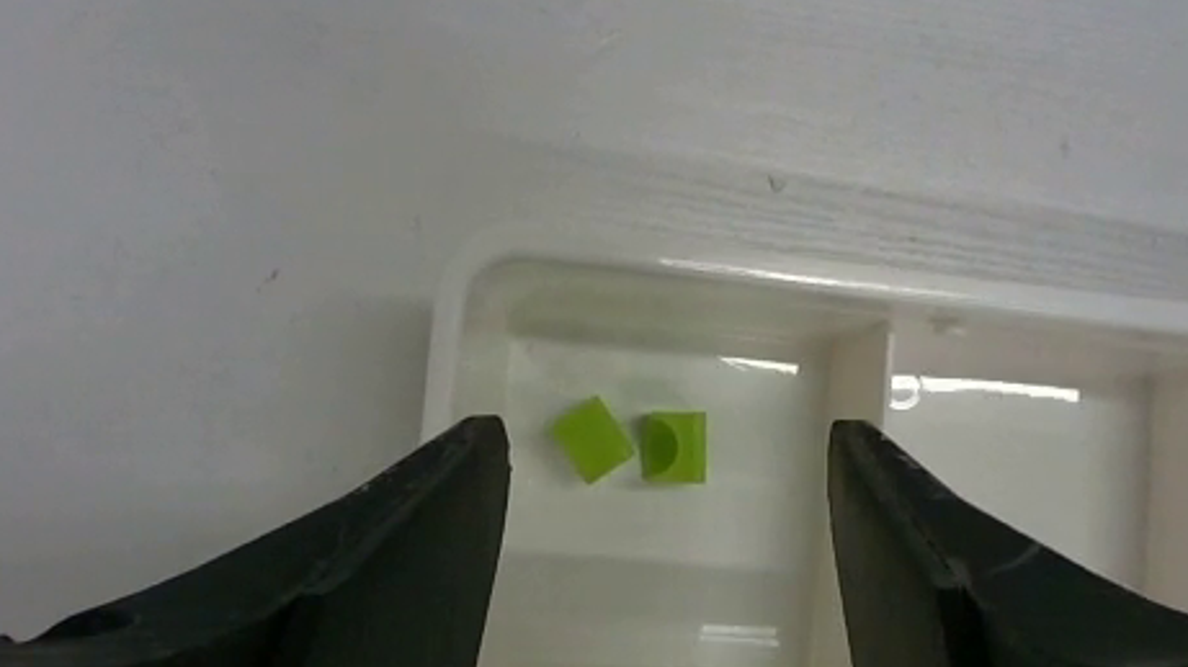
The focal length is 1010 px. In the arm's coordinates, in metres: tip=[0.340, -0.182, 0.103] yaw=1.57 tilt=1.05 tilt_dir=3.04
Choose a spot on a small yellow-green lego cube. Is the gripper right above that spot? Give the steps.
Small yellow-green lego cube: pixel (596, 444)
Spot straight below the gripper: (632, 455)
Error right in the image ≈ -0.009 m
Error up in the image ≈ 0.002 m
Image right, in the arm's axes = (cos(yaw), sin(yaw)) = (cos(1.57), sin(1.57)) = (0.001, 1.000)
Image up, in the arm's axes = (-sin(yaw), cos(yaw)) = (-1.000, 0.001)
Move = error right * image right + error up * image up = -0.009 * (0.001, 1.000) + 0.002 * (-1.000, 0.001) = (-0.002, -0.009) m
Goal = tip + move = (0.340, -0.182) + (-0.002, -0.009) = (0.338, -0.191) m
Length of the move = sqrt((-0.002)^2 + (-0.009)^2) = 0.009 m
Lined up (within 0.02 m)? 0.009 < 0.02, so yes
